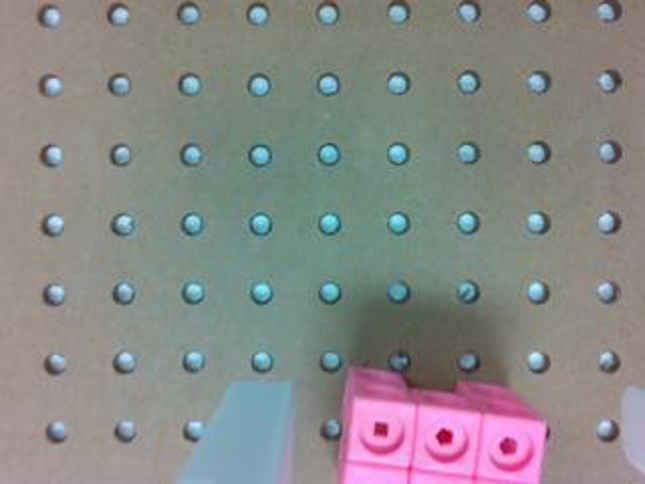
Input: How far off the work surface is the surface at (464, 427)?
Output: 3.9 cm
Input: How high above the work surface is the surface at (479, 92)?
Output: 0.0 cm
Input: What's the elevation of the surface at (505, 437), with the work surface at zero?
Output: 3.8 cm
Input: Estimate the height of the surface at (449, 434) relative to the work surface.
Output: 3.5 cm
